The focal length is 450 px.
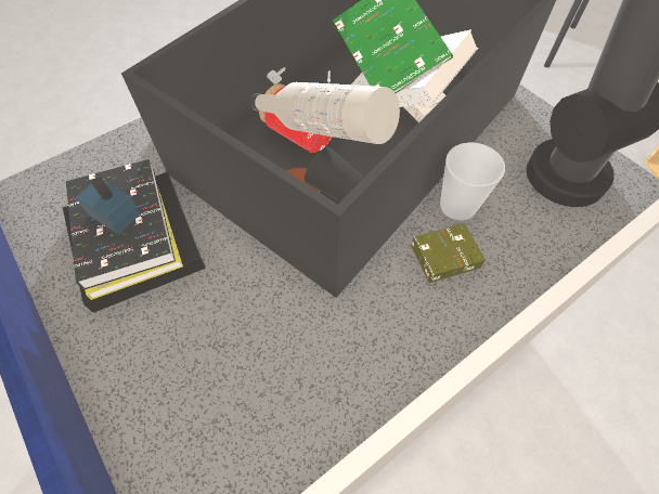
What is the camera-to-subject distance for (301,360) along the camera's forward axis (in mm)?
648

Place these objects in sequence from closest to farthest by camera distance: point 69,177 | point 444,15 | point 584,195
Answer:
point 584,195 → point 69,177 → point 444,15

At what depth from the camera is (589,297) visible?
5.022 feet

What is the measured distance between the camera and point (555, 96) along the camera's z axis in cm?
205.7

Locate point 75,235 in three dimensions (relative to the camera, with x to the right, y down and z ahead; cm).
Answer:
(-38.0, -1.7, 66.6)

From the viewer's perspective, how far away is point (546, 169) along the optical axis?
0.793 m

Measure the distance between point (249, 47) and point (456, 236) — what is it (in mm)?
494

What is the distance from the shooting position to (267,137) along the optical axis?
0.877m

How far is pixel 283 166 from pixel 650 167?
1709mm

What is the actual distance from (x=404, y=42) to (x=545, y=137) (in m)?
0.343

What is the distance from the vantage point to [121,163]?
33.24 inches

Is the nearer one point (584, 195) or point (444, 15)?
point (584, 195)

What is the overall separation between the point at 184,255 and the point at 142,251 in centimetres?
6.6

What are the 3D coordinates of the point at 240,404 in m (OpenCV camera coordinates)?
(-0.123, 0.217, 0.615)

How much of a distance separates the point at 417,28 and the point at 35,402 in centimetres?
77.4

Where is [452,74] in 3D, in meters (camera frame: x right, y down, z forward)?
(0.208, -0.293, 0.763)

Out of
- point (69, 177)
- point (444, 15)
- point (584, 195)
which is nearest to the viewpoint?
point (584, 195)

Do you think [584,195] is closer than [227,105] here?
Yes

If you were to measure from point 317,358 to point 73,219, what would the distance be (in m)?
0.427

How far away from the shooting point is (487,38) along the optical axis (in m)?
0.885

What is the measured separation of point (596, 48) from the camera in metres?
2.245

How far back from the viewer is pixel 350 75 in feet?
3.195
